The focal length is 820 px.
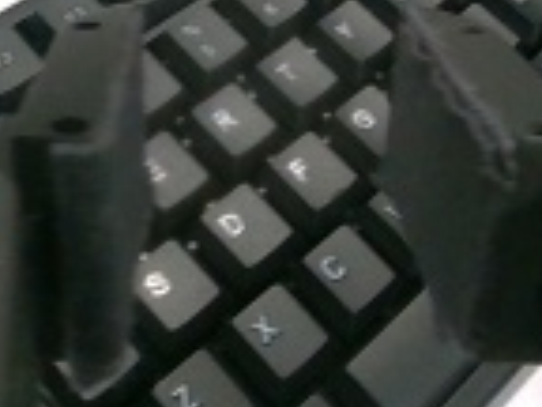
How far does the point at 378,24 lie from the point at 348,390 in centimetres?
8.3

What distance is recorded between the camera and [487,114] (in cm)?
8.8

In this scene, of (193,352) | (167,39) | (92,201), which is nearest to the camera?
(92,201)

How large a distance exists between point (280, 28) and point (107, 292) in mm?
107

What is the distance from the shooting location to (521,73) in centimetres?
9.8

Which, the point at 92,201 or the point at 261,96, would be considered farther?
the point at 261,96

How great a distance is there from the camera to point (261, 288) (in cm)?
15.8

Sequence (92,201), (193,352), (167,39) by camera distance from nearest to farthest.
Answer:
(92,201)
(193,352)
(167,39)

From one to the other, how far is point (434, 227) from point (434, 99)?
16 millimetres

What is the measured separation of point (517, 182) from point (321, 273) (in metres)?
0.08

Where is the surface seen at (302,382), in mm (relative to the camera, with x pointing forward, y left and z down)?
(150, -5, 32)

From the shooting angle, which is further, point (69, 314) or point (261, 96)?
point (261, 96)

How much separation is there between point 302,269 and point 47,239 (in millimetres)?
80

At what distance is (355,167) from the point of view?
174 mm

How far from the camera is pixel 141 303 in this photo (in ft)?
0.49

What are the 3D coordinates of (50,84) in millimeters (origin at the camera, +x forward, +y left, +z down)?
(89, 25, -13)

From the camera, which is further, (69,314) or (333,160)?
(333,160)

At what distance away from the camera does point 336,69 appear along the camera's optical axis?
0.601ft

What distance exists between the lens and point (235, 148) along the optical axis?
0.17 metres

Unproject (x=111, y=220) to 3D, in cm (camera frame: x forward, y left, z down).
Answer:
(8.4, 1.7, 0.2)

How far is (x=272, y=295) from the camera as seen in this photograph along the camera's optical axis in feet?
0.50

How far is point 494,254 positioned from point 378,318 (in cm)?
7.4

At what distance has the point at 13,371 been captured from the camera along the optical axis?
0.06 metres
